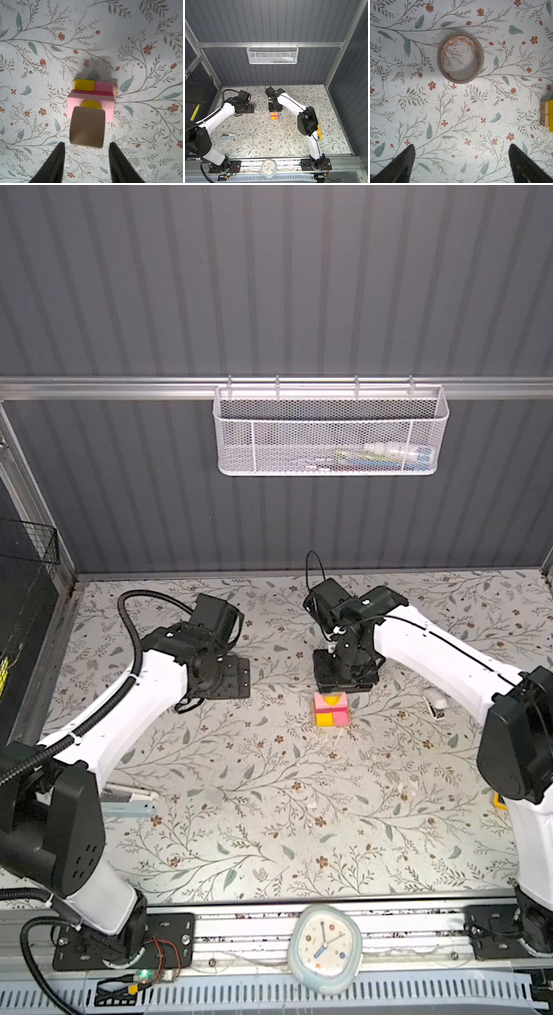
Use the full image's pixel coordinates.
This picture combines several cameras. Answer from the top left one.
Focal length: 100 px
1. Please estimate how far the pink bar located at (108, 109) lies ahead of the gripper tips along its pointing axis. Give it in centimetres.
Around 4.1 cm
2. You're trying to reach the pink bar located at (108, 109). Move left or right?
Right
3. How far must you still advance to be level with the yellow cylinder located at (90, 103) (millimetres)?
Around 42 mm
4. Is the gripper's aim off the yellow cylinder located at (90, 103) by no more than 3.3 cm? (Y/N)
Y
